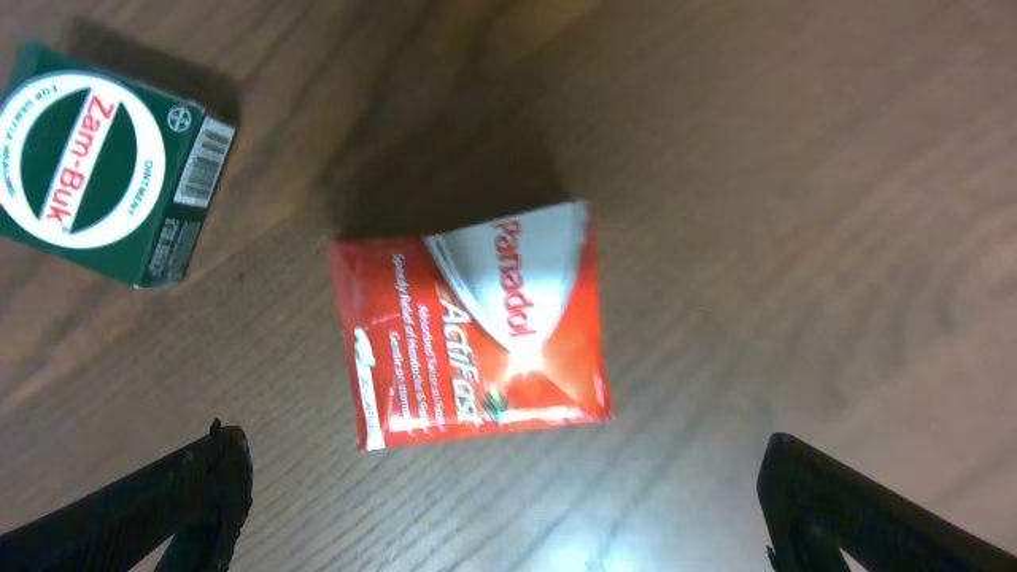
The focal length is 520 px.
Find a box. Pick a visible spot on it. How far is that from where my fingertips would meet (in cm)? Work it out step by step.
Where the fingertips would meet: at (502, 472), depth ≈ 9.5 cm
Box: at (115, 150), depth ≈ 16.4 cm
Forward = object depth − fingertip depth = 16.4 − 9.5 = 6.9 cm
Right of the fingertips ≈ -12.4 cm
Down from the fingertips ≈ -7.8 cm
Total distance = √(forward² + right² + down²) = √(6.9² + (-12.4)² + (-7.8)²) = 16.2 cm
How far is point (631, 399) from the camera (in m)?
0.194
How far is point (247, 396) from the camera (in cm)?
19.2
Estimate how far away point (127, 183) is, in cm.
16.4
